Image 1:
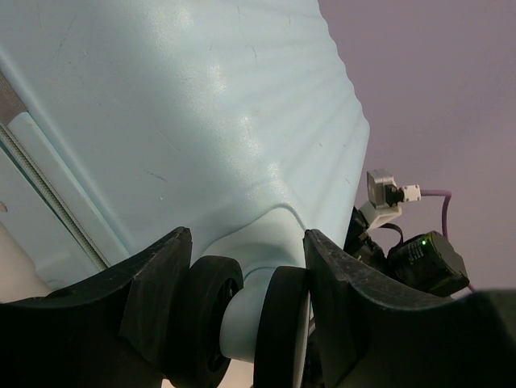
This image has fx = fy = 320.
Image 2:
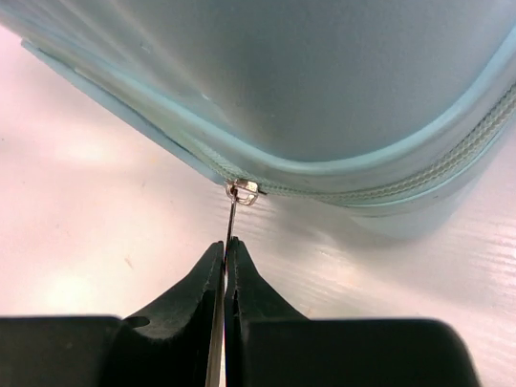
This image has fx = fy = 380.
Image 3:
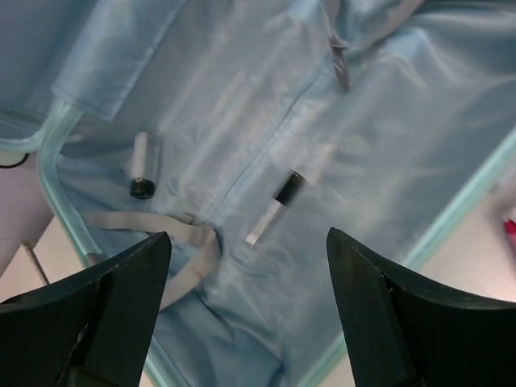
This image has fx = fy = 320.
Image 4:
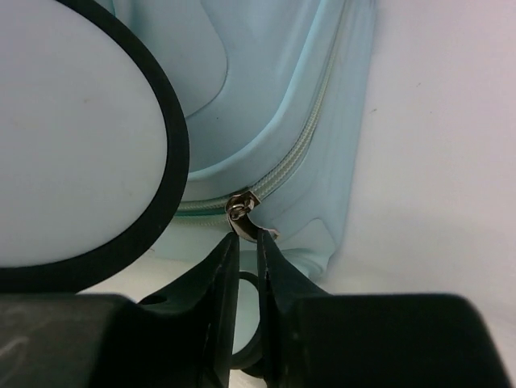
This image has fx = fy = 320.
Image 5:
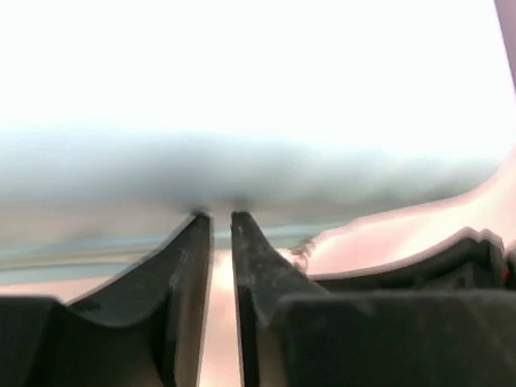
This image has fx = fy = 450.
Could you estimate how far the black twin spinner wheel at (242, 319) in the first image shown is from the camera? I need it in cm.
11.1 centimetres

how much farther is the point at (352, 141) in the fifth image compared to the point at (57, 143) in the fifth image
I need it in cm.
2.7 centimetres

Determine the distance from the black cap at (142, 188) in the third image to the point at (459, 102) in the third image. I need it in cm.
37.2 centimetres

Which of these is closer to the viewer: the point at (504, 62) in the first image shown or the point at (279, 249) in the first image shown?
the point at (279, 249) in the first image shown

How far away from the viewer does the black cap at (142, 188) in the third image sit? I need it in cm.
42.2 centimetres

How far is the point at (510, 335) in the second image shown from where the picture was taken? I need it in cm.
17.7 centimetres

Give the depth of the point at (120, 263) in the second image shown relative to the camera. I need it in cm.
29.1 centimetres

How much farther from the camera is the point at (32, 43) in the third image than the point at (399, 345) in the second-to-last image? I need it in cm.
32.6 centimetres

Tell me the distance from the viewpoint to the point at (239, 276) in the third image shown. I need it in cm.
33.6 centimetres

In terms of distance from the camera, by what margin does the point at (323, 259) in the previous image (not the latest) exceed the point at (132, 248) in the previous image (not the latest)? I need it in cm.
12.9 centimetres

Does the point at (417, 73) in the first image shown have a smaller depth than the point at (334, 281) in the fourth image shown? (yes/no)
no

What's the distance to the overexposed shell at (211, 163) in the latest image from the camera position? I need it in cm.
12.4 centimetres

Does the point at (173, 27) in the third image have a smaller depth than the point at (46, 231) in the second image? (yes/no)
no

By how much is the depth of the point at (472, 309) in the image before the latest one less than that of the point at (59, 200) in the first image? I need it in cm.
26.2 centimetres

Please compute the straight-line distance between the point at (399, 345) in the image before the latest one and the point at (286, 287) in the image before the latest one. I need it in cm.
5.4 centimetres

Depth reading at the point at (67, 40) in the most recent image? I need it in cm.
10.7 centimetres

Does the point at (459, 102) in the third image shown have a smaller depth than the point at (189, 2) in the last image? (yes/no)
no

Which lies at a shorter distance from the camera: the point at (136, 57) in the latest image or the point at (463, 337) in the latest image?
the point at (463, 337) in the latest image

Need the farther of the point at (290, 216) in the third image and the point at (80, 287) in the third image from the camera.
the point at (290, 216) in the third image

